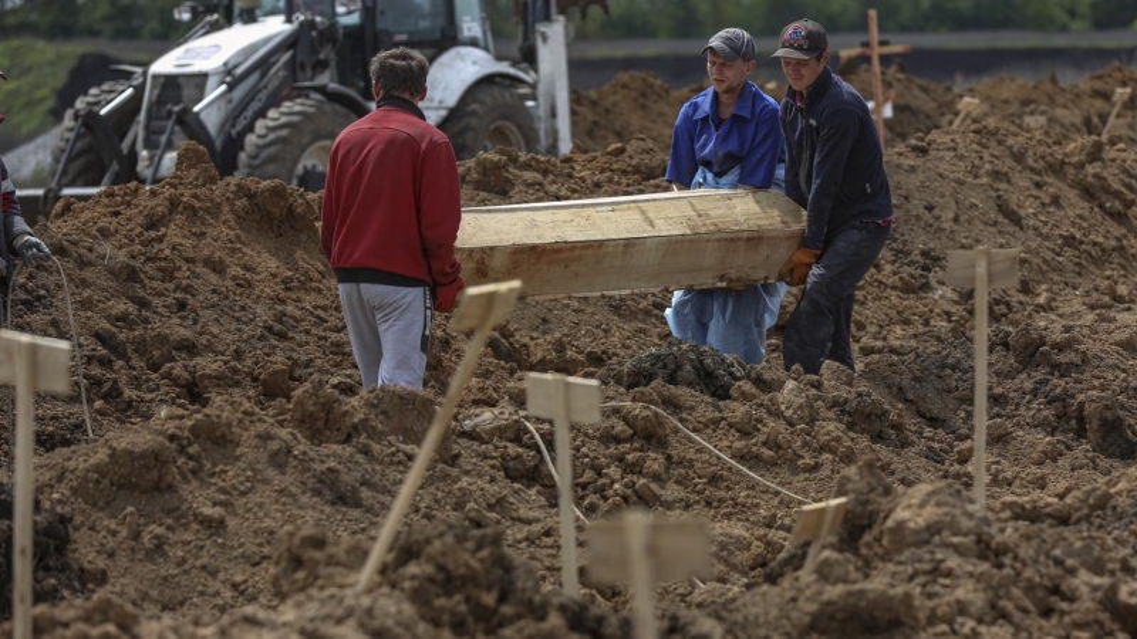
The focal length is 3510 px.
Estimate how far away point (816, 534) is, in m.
9.953
